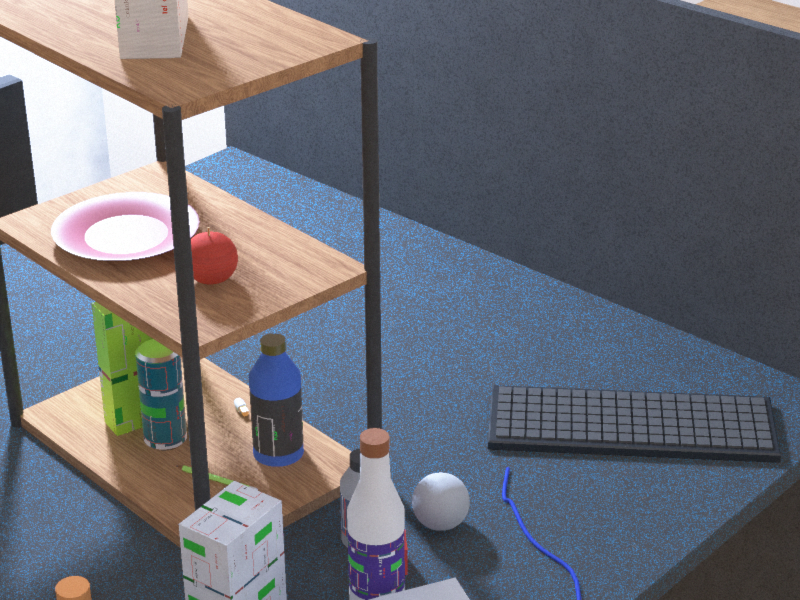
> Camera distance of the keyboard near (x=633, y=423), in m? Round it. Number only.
2.1
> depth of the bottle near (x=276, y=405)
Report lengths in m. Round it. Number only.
2.0
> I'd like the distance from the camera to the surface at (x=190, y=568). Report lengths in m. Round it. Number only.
1.8
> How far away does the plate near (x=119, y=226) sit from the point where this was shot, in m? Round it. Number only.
2.0
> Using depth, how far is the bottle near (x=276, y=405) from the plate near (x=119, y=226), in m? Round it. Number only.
0.3
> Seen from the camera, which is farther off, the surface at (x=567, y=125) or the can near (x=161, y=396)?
surface at (x=567, y=125)
